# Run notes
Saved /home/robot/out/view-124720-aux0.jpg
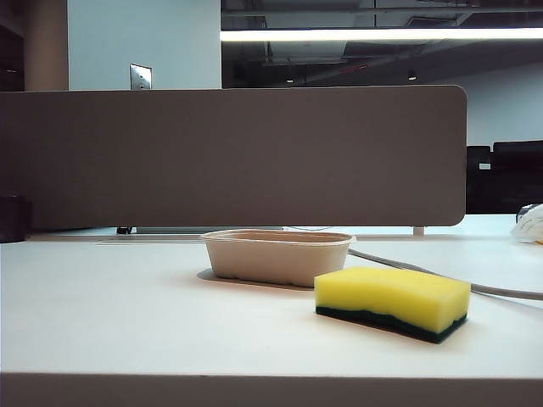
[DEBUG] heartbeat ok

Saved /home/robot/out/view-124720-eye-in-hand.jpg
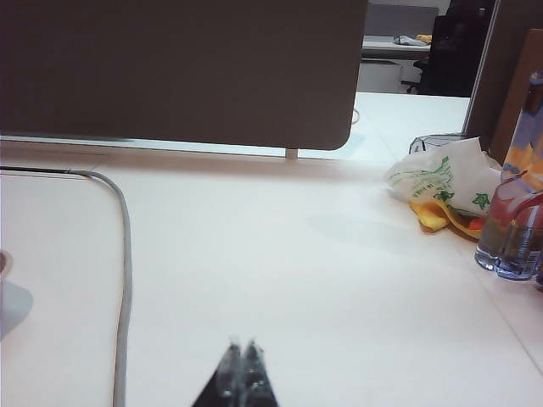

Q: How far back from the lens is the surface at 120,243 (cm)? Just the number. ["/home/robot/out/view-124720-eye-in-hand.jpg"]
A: 43.3
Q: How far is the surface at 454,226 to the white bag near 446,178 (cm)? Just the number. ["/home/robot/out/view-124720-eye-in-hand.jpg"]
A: 6.3
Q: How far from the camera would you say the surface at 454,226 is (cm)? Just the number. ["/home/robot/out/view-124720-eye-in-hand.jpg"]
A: 49.5
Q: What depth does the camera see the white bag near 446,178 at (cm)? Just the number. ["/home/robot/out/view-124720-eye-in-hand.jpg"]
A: 48.2
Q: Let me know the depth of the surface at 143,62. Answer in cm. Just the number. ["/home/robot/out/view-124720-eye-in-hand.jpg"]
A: 62.3
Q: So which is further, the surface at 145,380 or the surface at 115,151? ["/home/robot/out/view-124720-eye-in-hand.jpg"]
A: surface at 115,151
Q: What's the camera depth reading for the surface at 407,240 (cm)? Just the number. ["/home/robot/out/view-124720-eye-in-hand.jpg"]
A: 45.9
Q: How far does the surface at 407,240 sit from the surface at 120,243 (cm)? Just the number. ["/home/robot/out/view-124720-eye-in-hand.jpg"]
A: 33.1
